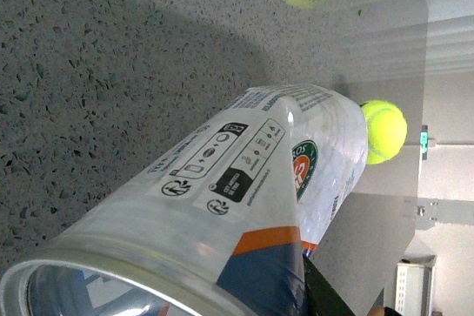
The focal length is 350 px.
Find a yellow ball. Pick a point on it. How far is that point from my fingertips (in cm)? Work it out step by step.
Where the fingertips would meet: pixel (282, 269), depth ≈ 10.2 cm
Yellow ball: pixel (386, 124), depth ≈ 35.3 cm
Forward = object depth - fingertip depth = 35.3 - 10.2 = 25.1 cm
Right of the fingertips ≈ 12.9 cm
Down from the fingertips ≈ -9.5 cm
Straight-line distance = sqrt(forward^2 + right^2 + down^2) = sqrt(25.1^2 + 12.9^2 + (-9.5)^2) = 29.8 cm
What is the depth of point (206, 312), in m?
0.060
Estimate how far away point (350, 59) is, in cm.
42.1
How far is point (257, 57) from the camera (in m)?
0.233
